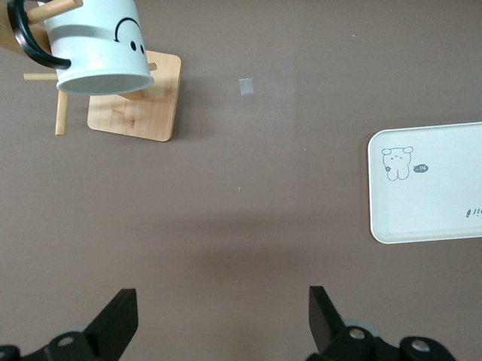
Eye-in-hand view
Input: pointing at the small pale scrap near x=245, y=86: required horizontal and vertical move
[centimeters] Roughly is fine. Number only. Count right and up as positive.
Output: +1, +21
Input: How far forward, along the gripper's axis, is the small pale scrap near x=245, y=86 from the tips of the jaws? [centimeters] Roughly is fine. Number only.
Output: 39
